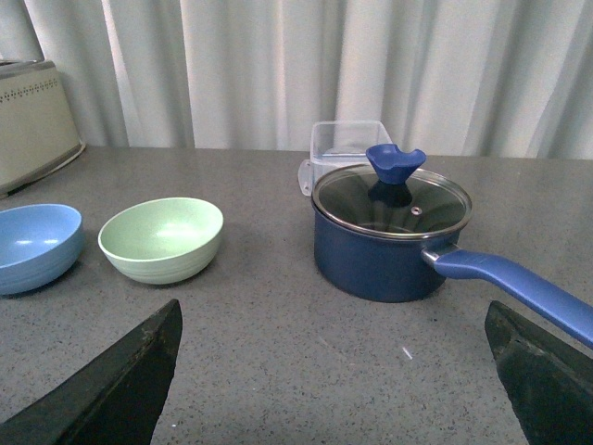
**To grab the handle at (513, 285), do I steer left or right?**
right

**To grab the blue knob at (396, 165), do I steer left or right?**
right

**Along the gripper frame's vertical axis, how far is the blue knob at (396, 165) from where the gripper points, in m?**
down 0.058 metres

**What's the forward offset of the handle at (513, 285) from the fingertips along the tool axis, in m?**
0.130 metres

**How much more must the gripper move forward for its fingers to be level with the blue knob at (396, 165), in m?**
0.263 metres

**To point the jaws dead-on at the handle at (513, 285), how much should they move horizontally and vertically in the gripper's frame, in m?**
right 0.146 metres, then down 0.097 metres

